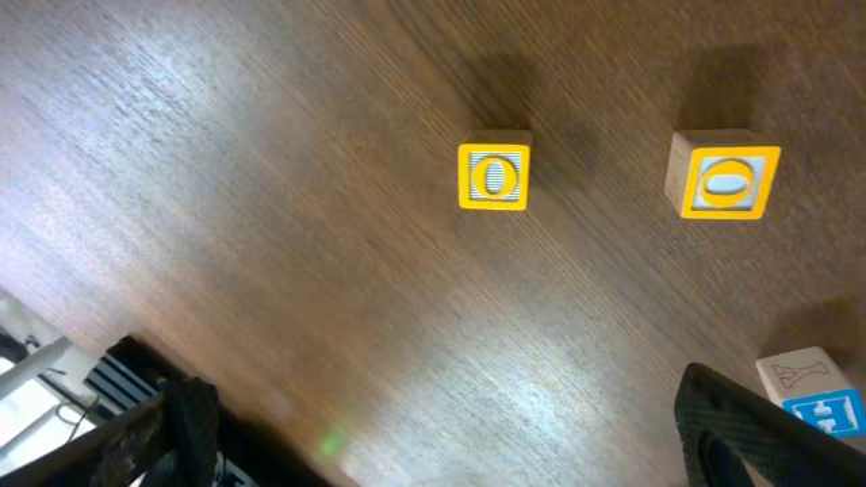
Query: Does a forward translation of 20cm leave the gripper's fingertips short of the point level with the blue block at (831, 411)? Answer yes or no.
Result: no
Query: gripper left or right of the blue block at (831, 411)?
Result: left
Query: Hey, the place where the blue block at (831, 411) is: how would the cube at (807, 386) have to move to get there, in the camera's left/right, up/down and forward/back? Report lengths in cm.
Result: right: 0.7cm, down: 1.1cm, back: 0.5cm
